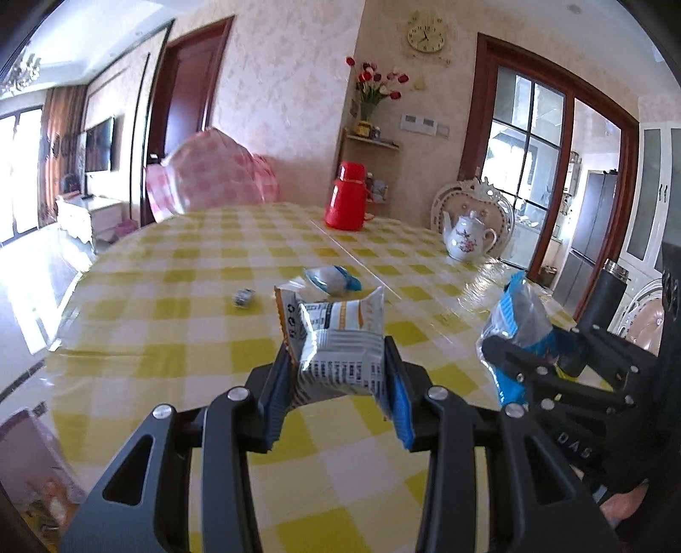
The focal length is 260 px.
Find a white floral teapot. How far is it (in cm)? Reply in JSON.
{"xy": [466, 240], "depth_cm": 76.6}
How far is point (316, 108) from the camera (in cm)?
127.9
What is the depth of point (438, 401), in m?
0.07
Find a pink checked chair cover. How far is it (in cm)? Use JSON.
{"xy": [213, 179], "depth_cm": 116.9}
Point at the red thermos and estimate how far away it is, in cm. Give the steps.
Location: (347, 196)
Edges: (332, 193), (367, 200)
Apparent size = √((367 − 332)² + (200 − 193)²) = 36 px
Physical size ≈ 12.2 cm
Distance from the camera = focal length × physical size ÷ apparent size = 260 × 12.2 ÷ 36 = 88.1 cm
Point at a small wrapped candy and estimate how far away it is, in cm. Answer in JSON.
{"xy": [244, 297], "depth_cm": 38.0}
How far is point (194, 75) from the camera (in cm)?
147.4
